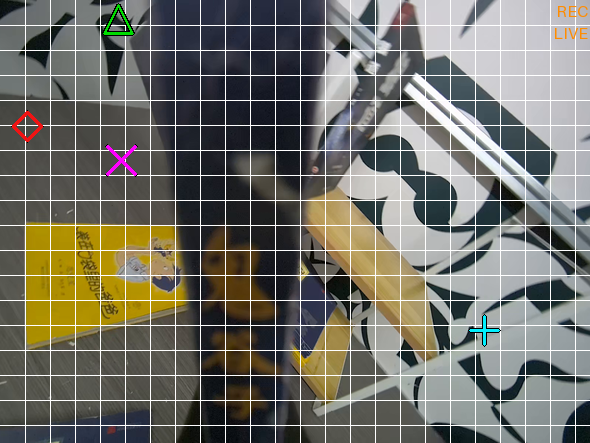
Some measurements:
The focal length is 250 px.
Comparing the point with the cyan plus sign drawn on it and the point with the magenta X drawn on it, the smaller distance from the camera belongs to the point with the magenta X drawn on it.
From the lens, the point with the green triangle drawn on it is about 46.2 cm away.
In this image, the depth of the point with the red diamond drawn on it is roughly 33.7 cm.
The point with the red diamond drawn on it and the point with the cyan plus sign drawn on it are 90.6 cm apart.
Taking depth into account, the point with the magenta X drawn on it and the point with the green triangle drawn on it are 28.4 cm apart.
